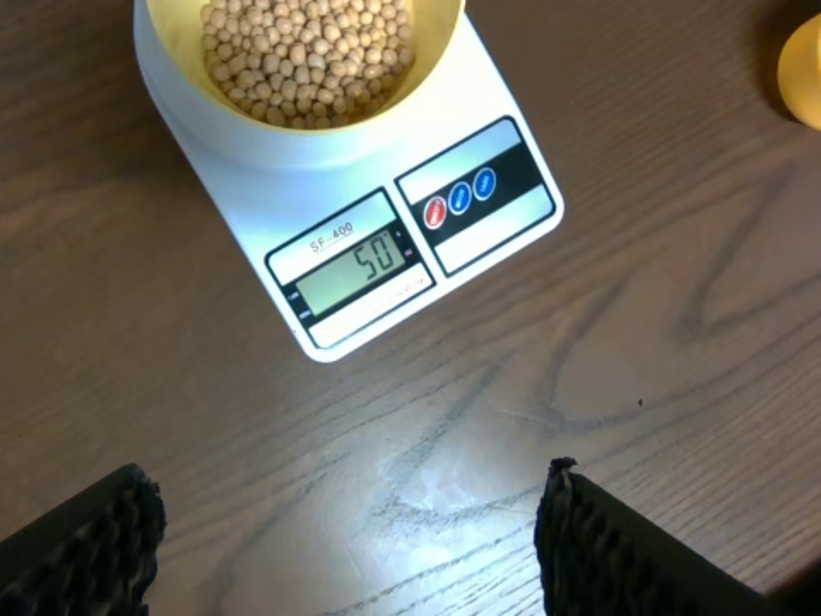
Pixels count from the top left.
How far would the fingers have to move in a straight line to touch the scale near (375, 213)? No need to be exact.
Approximately 19 centimeters.
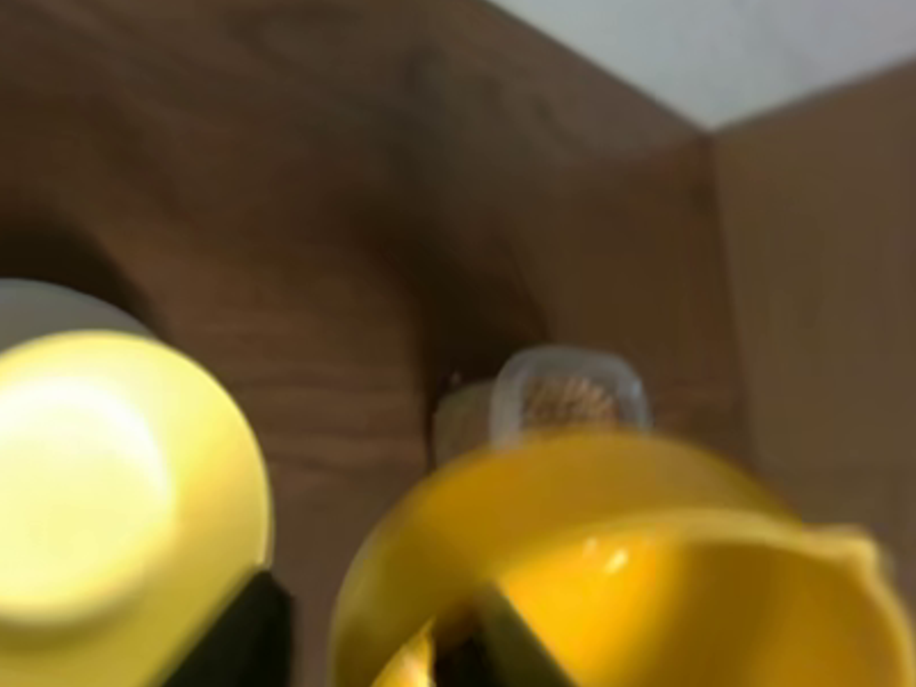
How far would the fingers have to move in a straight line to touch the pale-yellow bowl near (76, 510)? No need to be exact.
Approximately 19 centimeters.
